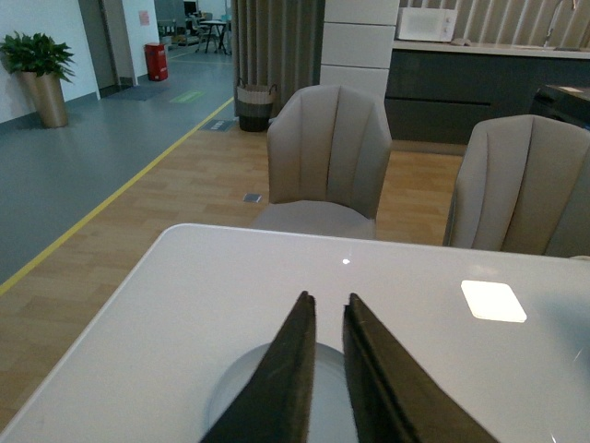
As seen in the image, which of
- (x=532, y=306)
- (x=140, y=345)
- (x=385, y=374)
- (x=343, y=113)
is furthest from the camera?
(x=343, y=113)

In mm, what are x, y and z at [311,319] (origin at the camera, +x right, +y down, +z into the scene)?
(4, 21, 83)

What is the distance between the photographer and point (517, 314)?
0.609 meters

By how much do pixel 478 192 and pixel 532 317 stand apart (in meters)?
0.492

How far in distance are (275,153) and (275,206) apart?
24.0 centimetres

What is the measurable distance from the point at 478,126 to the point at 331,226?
549mm

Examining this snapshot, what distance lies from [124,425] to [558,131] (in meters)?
1.155

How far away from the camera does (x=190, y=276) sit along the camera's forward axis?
66.9 cm

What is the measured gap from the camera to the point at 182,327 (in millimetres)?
559

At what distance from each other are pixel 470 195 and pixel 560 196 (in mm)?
244

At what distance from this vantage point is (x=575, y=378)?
1.638 feet

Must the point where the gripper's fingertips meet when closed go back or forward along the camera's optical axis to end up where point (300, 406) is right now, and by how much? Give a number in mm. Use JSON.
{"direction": "back", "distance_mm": 39}

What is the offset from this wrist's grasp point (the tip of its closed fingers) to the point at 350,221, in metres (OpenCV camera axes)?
(0.192, -0.039, 1.220)

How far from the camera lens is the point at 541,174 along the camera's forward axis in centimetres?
99.9

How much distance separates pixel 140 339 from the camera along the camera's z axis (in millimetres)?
536

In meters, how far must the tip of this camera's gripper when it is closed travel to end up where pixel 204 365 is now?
0.448

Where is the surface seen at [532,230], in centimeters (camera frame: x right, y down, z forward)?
(68.7, 1.0, 105.4)

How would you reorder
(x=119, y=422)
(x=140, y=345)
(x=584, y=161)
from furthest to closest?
(x=584, y=161), (x=140, y=345), (x=119, y=422)

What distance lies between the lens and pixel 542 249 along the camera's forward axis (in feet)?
3.511

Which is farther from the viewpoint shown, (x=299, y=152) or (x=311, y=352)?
(x=299, y=152)

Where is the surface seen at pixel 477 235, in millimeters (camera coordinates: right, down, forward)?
(533, 26, 1070)

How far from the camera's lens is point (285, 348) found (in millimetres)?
75

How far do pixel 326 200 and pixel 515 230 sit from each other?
0.610 metres

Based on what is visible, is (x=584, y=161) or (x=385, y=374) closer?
(x=385, y=374)

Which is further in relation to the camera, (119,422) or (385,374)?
(119,422)

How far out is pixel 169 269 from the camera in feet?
2.240

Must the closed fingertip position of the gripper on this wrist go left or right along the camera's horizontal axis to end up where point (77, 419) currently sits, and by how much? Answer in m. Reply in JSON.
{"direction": "left", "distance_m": 0.266}
